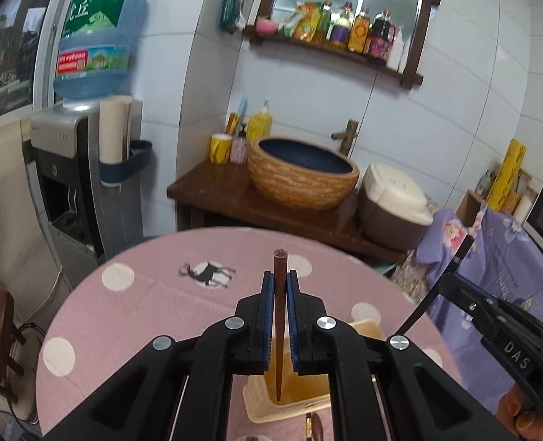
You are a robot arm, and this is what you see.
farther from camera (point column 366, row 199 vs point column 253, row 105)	point column 253, row 105
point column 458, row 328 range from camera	62 cm
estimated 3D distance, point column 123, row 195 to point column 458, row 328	133 cm
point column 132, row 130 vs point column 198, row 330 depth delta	30 cm
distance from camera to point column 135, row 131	64 cm
